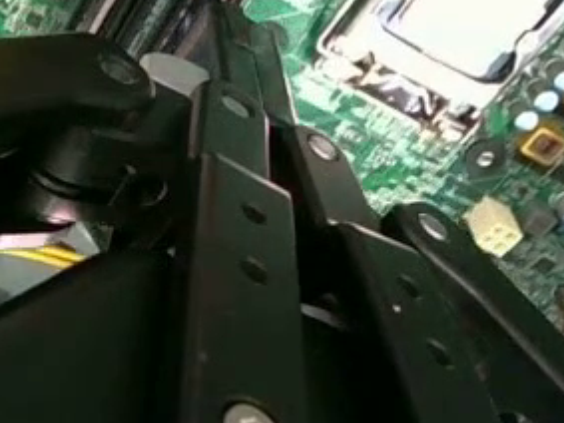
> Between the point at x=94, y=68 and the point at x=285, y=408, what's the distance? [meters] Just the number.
0.058
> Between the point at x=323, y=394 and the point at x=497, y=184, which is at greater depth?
point at x=497, y=184
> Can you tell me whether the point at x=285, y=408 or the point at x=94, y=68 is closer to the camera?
point at x=285, y=408
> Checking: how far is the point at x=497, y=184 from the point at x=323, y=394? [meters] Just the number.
0.174
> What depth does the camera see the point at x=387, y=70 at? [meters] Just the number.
0.215
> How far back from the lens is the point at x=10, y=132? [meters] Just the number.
0.094
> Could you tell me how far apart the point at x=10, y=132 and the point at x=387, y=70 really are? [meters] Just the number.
0.138
